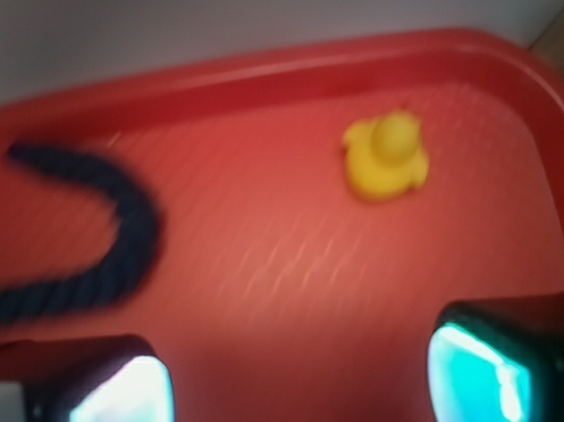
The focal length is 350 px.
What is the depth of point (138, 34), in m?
0.126
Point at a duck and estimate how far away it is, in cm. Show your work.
Location: (385, 155)
Opposite edges: (377, 117), (394, 196)
Size in pixels = √((394 - 377)² + (196 - 117)²) = 81 px
Actual size ≈ 3.0 cm
Distance from the camera = focal length · actual size / size in pixels = 350 · 3.0 / 81 = 13.0 cm
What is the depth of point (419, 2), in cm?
12.8
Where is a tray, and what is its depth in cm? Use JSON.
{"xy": [288, 302], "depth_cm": 13.1}
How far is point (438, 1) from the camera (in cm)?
12.9
